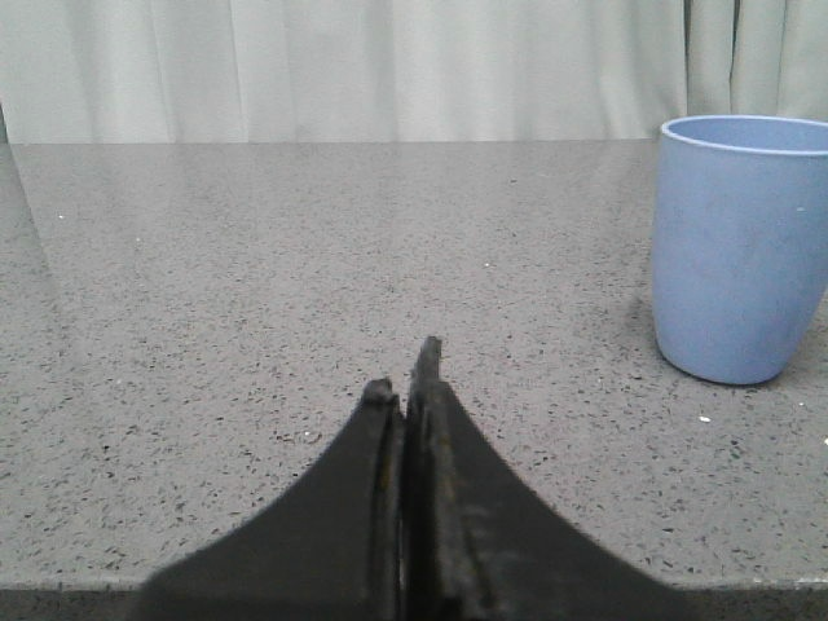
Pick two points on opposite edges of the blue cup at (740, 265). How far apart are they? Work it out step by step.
True size ≈ 12.1 cm
Edge pixels: (740, 115), (740, 383)
Size in the image = 383 − 115 = 268 px
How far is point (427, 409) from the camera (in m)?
0.103
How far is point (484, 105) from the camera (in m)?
0.754
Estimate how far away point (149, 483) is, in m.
0.228
